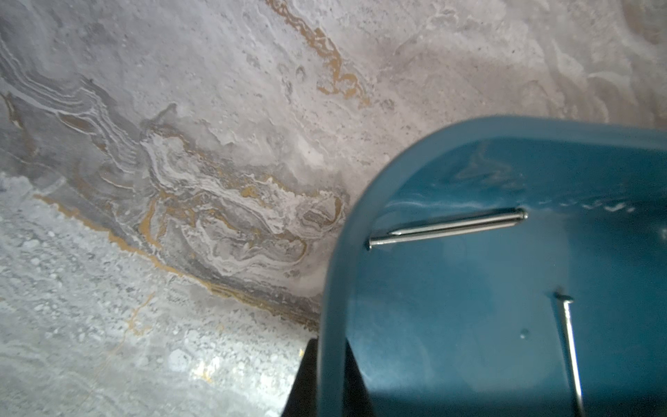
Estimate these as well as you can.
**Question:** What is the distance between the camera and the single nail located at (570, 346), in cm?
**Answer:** 12.8 centimetres

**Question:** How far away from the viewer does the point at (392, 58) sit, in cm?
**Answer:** 12.2 centimetres

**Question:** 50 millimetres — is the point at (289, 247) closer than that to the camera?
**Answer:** no

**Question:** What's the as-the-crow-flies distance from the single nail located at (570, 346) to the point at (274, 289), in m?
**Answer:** 0.164 metres

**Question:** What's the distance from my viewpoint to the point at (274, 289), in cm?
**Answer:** 11.6 centimetres

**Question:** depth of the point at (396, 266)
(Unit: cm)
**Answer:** 11.6 centimetres

